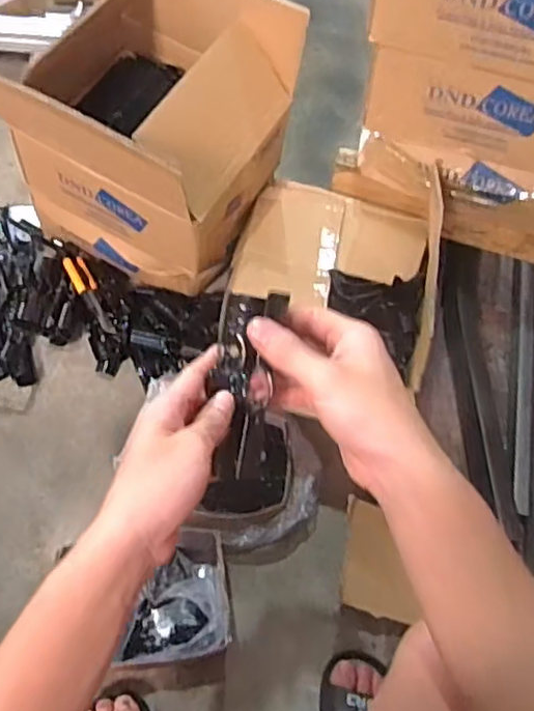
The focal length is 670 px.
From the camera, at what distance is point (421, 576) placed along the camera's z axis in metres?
0.414

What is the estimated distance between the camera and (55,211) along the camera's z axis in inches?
41.02

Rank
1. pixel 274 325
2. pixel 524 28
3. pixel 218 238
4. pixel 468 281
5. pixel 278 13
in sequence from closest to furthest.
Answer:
pixel 274 325 < pixel 524 28 < pixel 278 13 < pixel 218 238 < pixel 468 281

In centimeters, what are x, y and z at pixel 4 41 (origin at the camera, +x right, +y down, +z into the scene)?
(-46.8, -55.9, 118.9)

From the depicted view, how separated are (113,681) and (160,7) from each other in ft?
3.040

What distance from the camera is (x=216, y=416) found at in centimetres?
44.6

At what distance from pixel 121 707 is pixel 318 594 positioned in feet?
0.946

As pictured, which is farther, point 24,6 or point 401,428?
point 24,6

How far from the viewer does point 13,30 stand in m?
1.179

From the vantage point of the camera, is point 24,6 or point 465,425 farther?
point 24,6

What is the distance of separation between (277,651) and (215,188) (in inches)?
24.44

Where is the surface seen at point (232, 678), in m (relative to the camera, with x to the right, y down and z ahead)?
(-0.044, 0.414, 0.840)

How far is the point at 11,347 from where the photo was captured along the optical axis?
1007 millimetres

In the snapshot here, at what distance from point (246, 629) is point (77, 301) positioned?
0.546m

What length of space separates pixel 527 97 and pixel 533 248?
1.019 feet

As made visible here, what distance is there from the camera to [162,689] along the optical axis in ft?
2.685

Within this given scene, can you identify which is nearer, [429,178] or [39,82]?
[39,82]

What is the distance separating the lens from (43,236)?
1127mm

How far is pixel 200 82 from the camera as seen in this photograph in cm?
87.8

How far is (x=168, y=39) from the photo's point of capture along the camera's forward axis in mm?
1023

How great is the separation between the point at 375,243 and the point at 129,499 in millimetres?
744

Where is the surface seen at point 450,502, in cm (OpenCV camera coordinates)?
(10.8, 8.7, 39.5)

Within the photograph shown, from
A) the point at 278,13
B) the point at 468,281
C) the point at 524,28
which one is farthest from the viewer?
the point at 468,281
